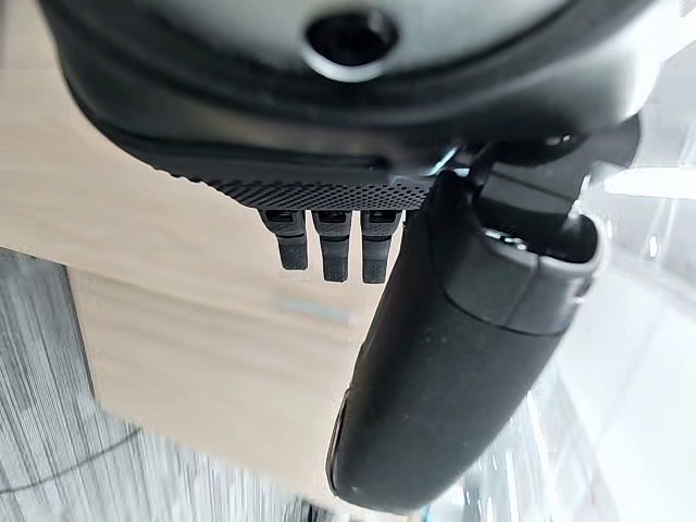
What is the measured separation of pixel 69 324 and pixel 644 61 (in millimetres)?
1060

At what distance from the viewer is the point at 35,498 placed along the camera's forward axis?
2.553 ft

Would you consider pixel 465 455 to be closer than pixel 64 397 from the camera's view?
Yes

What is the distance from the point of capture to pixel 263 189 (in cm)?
9.0

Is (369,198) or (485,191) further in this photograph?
(369,198)

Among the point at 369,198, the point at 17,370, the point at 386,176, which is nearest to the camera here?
the point at 386,176

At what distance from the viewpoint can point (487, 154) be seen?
0.056 metres

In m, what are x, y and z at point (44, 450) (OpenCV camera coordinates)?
(-0.768, 0.429, 0.782)

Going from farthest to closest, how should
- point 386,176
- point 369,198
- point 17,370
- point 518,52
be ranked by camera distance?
point 17,370, point 369,198, point 386,176, point 518,52

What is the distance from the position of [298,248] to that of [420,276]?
0.123 metres

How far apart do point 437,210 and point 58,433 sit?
1141 millimetres

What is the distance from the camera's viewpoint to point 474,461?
0.074m

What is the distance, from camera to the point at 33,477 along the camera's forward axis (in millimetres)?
768

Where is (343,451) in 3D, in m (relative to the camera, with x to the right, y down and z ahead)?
(-0.005, 0.045, 0.084)

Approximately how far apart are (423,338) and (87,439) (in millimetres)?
1188

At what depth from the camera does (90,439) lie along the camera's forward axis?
0.883 m

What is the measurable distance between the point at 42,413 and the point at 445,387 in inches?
42.97

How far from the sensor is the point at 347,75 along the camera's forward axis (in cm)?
4.6

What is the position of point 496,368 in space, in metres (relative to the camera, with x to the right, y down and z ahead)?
(0.024, 0.018, 0.061)

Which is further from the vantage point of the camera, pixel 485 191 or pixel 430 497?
pixel 430 497

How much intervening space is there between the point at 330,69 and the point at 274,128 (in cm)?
1.2

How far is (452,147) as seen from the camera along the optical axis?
0.179 feet

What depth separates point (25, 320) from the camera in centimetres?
70.6
